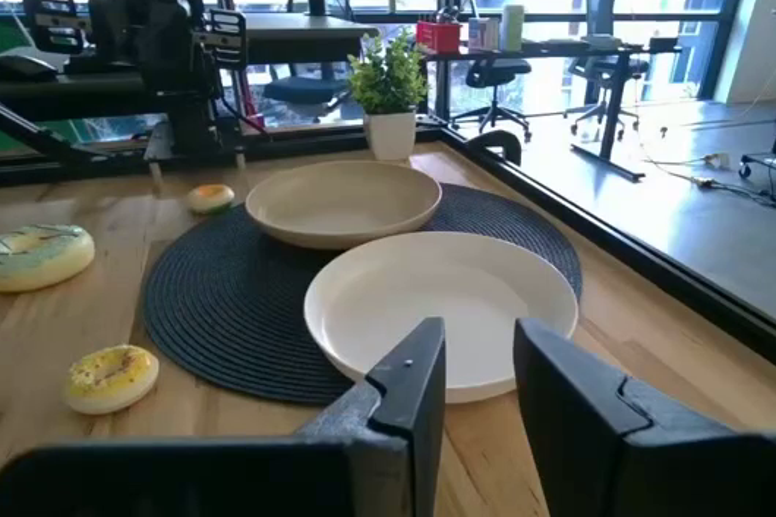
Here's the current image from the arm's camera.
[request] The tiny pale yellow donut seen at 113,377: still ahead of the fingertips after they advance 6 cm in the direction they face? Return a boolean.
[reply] true
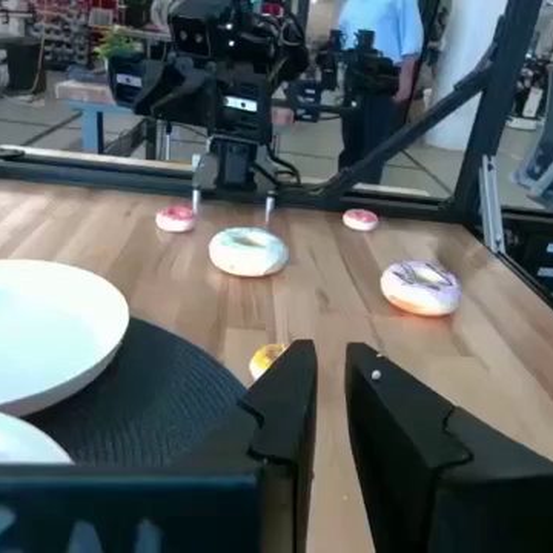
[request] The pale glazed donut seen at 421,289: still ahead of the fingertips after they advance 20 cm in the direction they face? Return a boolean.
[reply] true
